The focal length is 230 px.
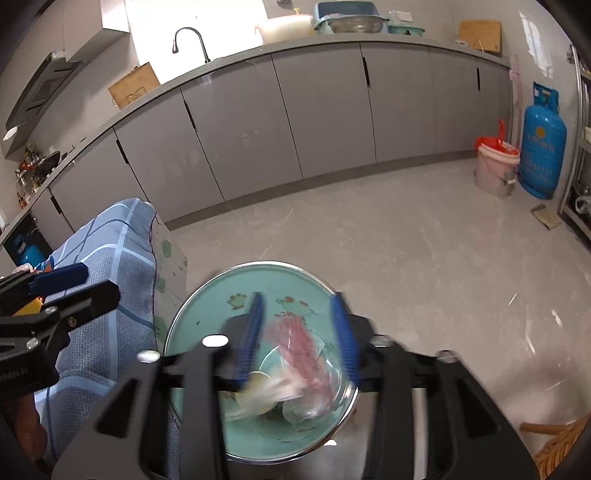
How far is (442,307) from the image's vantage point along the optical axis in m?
0.55

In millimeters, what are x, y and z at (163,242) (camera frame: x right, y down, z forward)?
(-353, -1, 538)

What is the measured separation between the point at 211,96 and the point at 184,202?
0.58 m

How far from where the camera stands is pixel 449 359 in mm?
62

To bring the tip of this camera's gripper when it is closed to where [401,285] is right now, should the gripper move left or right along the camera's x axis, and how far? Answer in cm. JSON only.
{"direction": "right", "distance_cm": 32.6}

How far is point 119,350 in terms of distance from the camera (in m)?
0.15

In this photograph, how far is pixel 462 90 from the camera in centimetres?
81.4

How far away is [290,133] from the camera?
0.97m

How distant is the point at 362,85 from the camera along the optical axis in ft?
2.74

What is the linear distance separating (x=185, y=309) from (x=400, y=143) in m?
1.22

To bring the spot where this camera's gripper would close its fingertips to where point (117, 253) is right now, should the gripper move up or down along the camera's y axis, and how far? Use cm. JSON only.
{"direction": "up", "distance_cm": 2.3}

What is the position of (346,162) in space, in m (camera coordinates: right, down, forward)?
(0.258, -0.413, 1.098)

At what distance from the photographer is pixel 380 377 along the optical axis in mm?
61

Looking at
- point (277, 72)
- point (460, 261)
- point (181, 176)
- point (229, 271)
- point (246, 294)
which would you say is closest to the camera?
point (229, 271)

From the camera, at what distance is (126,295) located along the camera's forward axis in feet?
0.68

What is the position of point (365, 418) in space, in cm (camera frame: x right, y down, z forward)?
(15.6, 39.2, 37.8)

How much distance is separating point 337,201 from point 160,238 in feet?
2.57

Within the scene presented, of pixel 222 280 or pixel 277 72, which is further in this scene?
pixel 277 72

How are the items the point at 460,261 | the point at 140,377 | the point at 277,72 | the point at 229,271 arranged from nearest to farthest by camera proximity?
the point at 140,377 → the point at 229,271 → the point at 460,261 → the point at 277,72

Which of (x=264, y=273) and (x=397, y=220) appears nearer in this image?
(x=264, y=273)

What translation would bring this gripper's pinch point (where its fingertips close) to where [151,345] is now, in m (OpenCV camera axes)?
(-0.159, 0.076, 0.064)

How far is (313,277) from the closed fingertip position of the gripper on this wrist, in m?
0.10

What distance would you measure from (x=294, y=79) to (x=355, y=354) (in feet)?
3.43

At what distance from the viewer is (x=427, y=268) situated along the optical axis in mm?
664

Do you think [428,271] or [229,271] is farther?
[428,271]

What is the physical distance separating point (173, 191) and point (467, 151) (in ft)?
5.90

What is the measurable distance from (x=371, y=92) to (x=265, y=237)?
850 mm
